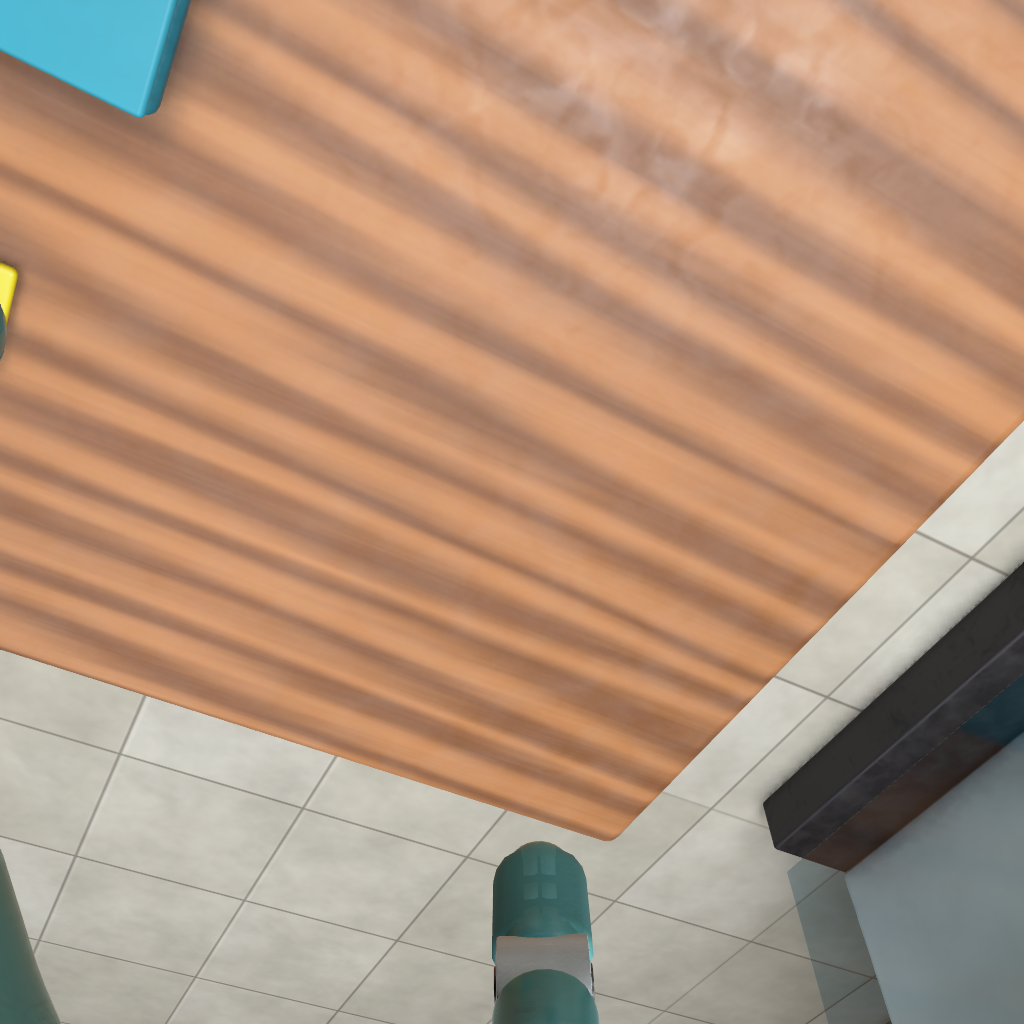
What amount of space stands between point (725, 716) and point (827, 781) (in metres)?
1.239

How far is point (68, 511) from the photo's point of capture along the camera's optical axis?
0.682 m

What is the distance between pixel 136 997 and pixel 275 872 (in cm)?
72.9

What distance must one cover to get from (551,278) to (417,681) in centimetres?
36.6

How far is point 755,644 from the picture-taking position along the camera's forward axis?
768 millimetres

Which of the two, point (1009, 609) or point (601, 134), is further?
point (1009, 609)

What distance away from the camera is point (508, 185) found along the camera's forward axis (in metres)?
0.548

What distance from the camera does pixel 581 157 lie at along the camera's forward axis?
539mm

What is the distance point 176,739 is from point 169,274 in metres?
1.562

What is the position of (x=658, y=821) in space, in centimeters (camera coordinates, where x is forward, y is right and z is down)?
(211.5, 32.6, 69.0)

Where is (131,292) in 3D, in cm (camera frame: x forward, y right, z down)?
(58.4, -23.4, -13.5)

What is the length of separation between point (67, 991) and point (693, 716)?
243.1cm

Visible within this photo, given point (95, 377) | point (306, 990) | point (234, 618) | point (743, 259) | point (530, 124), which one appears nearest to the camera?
point (530, 124)

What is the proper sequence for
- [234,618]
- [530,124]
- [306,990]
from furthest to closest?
[306,990] > [234,618] > [530,124]

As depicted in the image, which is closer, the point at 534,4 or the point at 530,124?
the point at 534,4

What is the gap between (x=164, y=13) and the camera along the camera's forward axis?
47.0 centimetres

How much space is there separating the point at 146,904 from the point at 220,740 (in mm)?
656

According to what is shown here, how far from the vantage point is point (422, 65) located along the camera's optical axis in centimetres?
51.0

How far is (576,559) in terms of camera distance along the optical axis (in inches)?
28.08

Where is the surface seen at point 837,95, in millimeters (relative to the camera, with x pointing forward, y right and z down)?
(521, 179, -229)

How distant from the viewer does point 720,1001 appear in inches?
102.16

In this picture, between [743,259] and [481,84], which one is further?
[743,259]

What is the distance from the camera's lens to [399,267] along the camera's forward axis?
0.576 m
